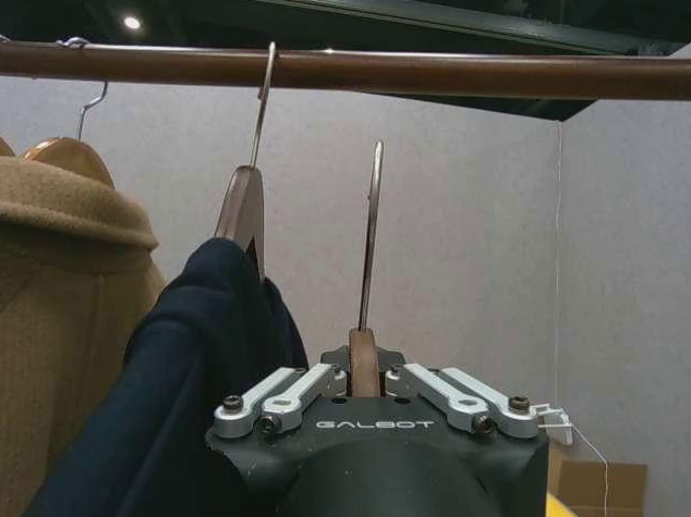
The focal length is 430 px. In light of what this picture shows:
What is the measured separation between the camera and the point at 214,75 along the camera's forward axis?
292 millimetres

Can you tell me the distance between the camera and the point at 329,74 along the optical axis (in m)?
0.28

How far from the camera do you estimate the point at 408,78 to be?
0.904ft

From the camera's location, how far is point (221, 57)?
0.937 feet

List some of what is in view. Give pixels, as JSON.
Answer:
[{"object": "wooden hanger", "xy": [364, 362]}]

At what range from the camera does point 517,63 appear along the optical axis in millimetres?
265

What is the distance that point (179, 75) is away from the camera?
296mm

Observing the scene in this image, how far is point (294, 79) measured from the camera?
0.28 m

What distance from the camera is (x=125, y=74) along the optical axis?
0.979ft
